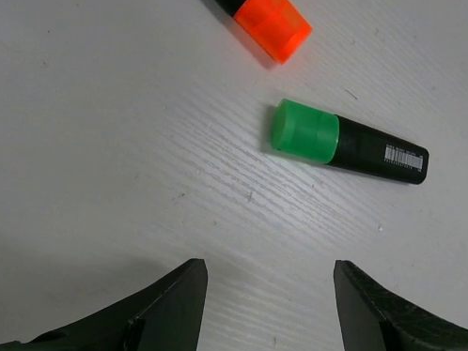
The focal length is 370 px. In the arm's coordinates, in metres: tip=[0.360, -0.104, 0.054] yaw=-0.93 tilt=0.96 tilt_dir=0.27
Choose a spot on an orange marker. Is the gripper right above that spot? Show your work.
Orange marker: at (269, 19)
Spot straight below the gripper: (233, 257)
Gap right in the image: about 0.013 m
Gap up in the image: about 0.114 m
Image right, in the arm's axes = (cos(yaw), sin(yaw)) = (cos(-0.93), sin(-0.93)) = (0.598, -0.802)
Image up, in the arm's axes = (-sin(yaw), cos(yaw)) = (0.802, 0.598)
Move = gap right * image right + gap up * image up = 0.013 * (0.598, -0.802) + 0.114 * (0.802, 0.598) = (0.099, 0.058) m
Target = tip + move = (0.360, -0.104) + (0.099, 0.058) = (0.459, -0.046) m
Distance to move = sqrt(0.099^2 + 0.058^2) = 0.115 m
Lined up (within 0.02 m)? 0.115 >= 0.02, so no
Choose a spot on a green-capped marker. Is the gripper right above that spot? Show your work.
Green-capped marker: at (309, 132)
Spot straight below the gripper: (233, 257)
Gap right in the image: about 0.034 m
Gap up in the image: about 0.063 m
Image right, in the arm's axes = (cos(yaw), sin(yaw)) = (cos(-0.93), sin(-0.93)) = (0.598, -0.802)
Image up, in the arm's axes = (-sin(yaw), cos(yaw)) = (0.802, 0.598)
Move = gap right * image right + gap up * image up = 0.034 * (0.598, -0.802) + 0.063 * (0.802, 0.598) = (0.071, 0.010) m
Target = tip + move = (0.360, -0.104) + (0.071, 0.010) = (0.431, -0.094) m
Distance to move = sqrt(0.071^2 + 0.010^2) = 0.072 m
Lined up (within 0.02 m)? 0.072 >= 0.02, so no
